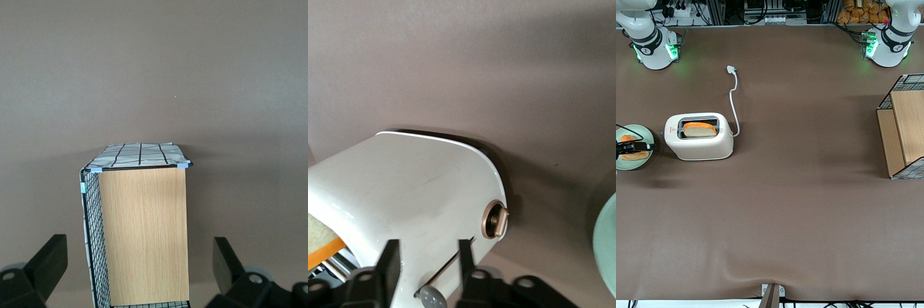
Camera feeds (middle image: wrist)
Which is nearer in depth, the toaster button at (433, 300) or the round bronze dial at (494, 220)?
It's the toaster button.
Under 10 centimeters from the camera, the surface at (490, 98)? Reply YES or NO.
NO
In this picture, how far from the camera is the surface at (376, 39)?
33 centimeters, roughly.
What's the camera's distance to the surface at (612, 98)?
Roughly 20 centimeters.
